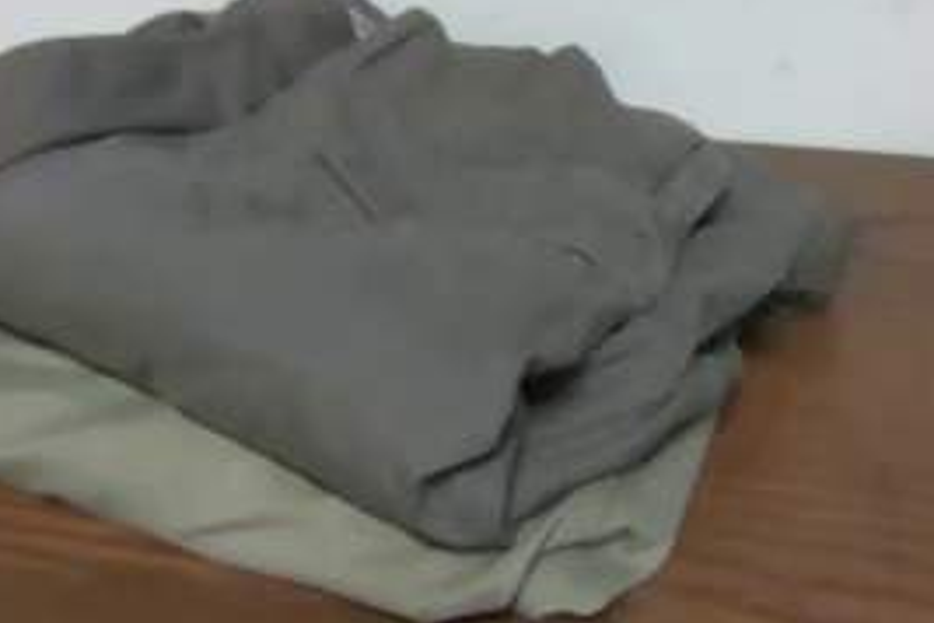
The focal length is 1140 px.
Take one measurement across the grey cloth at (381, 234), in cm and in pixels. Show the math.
Real span ~ 26.7 cm
Edges: (14, 50), (718, 403)
Span in pixels = sqrt((718 - 14)**2 + (403 - 50)**2) = 788 px
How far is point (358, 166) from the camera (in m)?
0.418
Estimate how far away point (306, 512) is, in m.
0.331
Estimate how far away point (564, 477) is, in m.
0.327
